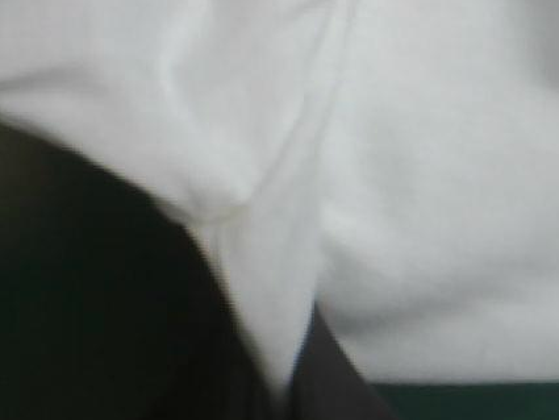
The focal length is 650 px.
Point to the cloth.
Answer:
(272, 154)

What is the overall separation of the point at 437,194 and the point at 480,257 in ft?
0.048

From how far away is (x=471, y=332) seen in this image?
0.412ft

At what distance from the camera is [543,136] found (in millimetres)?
118

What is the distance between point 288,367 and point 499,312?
0.166ft

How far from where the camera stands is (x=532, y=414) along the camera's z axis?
0.138 meters

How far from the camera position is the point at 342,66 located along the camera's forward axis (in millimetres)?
111

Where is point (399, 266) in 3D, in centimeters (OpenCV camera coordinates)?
(2.1, 1.0, 11.7)

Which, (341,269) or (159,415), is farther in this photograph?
(341,269)

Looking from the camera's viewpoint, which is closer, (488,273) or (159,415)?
(159,415)

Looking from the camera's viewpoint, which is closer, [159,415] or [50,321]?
[159,415]

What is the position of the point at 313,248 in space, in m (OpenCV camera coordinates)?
(0.006, 0.007, 0.113)

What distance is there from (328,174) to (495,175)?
0.100 ft

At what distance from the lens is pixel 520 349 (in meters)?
0.127

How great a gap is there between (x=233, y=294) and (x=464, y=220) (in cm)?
4.4

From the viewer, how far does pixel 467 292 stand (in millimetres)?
122

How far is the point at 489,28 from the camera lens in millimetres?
114

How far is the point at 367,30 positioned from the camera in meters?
0.112
